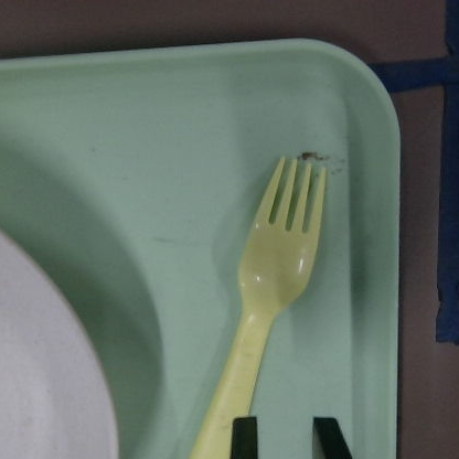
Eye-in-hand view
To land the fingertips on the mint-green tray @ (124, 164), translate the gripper 0.054 m left, 0.091 m up and 0.025 m forward.
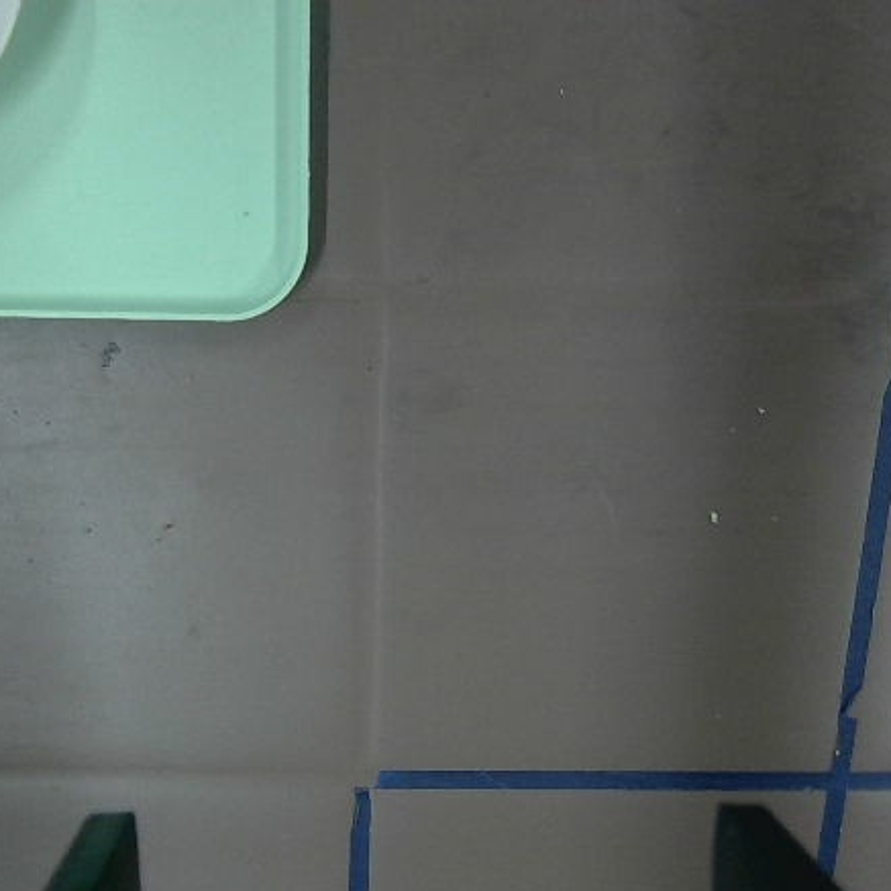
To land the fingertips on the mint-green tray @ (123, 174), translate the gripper 0.110 m left, 0.166 m up and 0.255 m forward.
